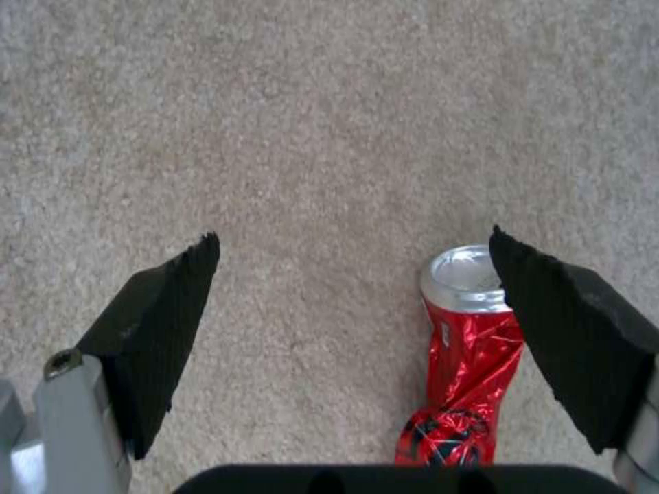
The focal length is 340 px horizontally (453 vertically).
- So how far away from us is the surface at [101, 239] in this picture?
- 0.154 m.
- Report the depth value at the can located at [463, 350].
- 0.162 m.
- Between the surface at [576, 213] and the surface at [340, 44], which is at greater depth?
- The surface at [576, 213].
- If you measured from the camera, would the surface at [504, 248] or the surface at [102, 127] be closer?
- The surface at [504, 248].
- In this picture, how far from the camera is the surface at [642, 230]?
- 0.231 m.
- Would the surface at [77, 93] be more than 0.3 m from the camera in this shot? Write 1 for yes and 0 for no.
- 0
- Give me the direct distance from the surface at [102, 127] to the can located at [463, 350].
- 0.184 m.
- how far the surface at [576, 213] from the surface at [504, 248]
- 0.143 m.
